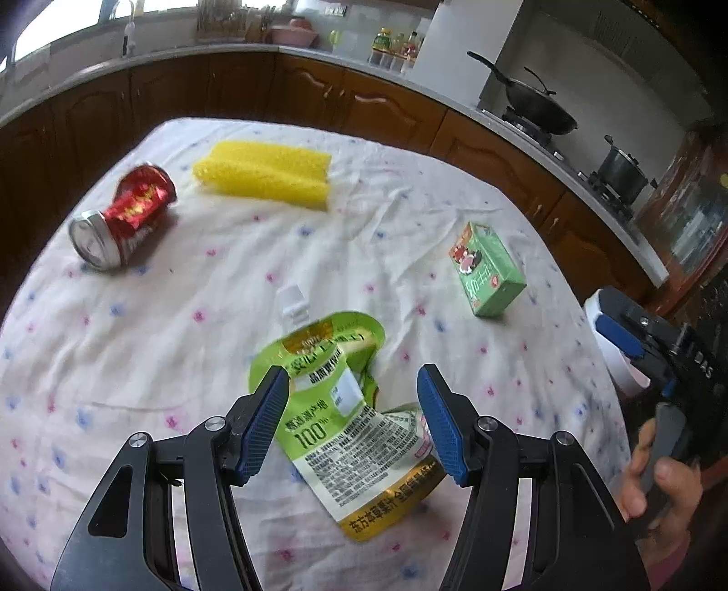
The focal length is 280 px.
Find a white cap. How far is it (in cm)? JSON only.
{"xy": [291, 306], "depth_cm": 18.7}
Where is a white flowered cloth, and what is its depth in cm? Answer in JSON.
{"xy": [153, 345], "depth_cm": 14.1}
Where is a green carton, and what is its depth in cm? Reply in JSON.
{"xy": [491, 280], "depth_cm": 21.6}
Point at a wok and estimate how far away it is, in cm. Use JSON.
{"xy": [532, 103], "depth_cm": 66.1}
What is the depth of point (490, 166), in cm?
74.1
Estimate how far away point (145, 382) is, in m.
0.126
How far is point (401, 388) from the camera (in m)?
0.172
